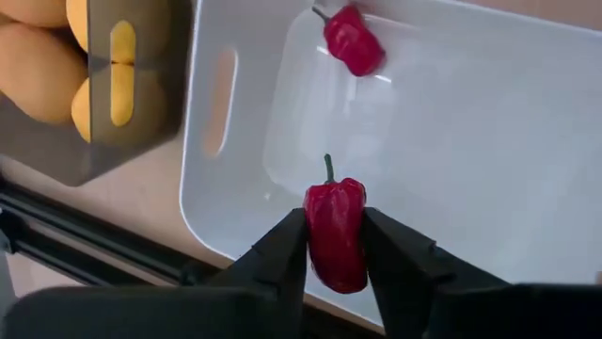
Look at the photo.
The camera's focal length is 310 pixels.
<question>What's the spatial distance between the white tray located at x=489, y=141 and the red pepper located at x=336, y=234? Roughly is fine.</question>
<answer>~5 in.</answer>
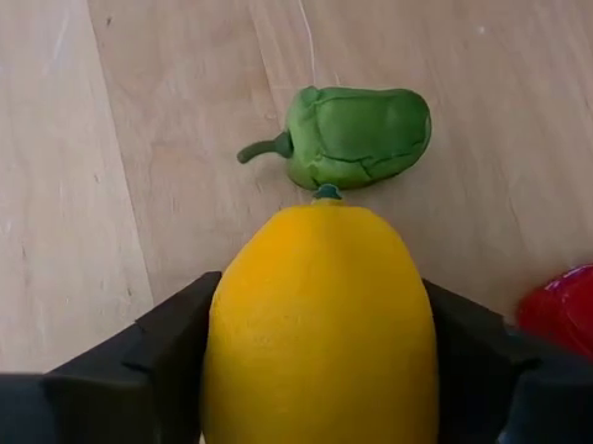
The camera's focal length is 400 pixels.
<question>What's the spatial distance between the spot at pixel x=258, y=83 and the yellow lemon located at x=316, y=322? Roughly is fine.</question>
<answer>~3 in.</answer>
